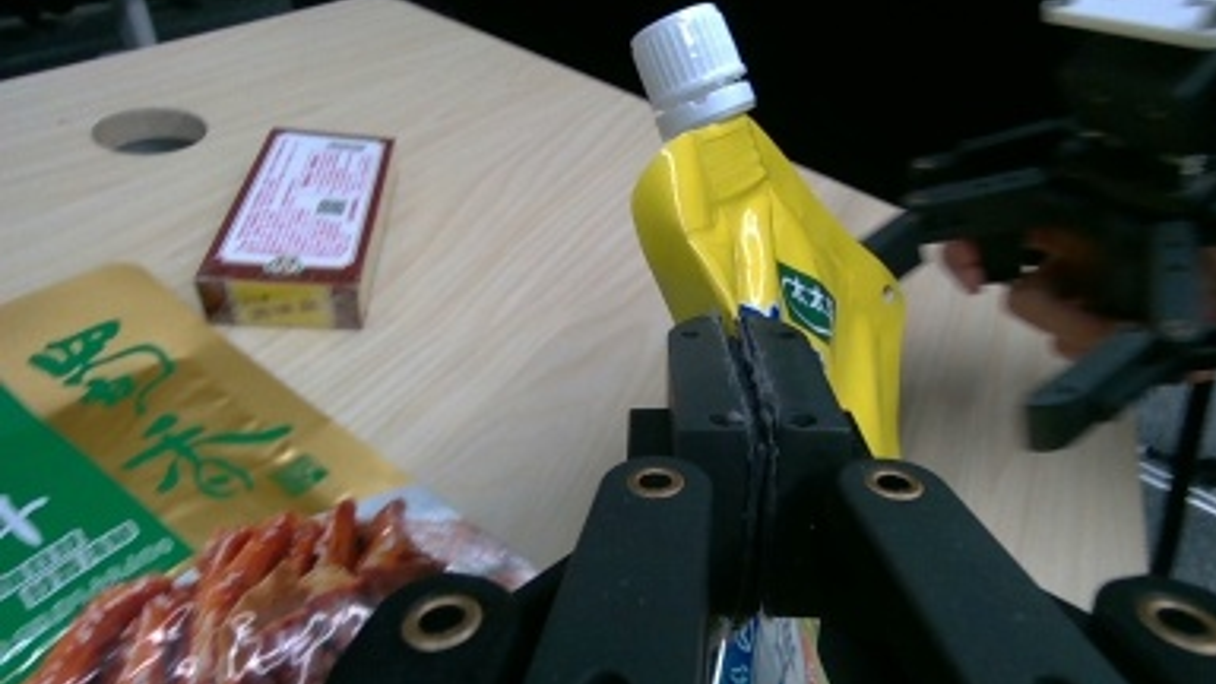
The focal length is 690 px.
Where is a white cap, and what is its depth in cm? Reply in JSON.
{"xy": [691, 58], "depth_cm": 11.5}
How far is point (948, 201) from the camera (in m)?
0.249
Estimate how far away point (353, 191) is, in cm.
31.8
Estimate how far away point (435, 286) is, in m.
0.316
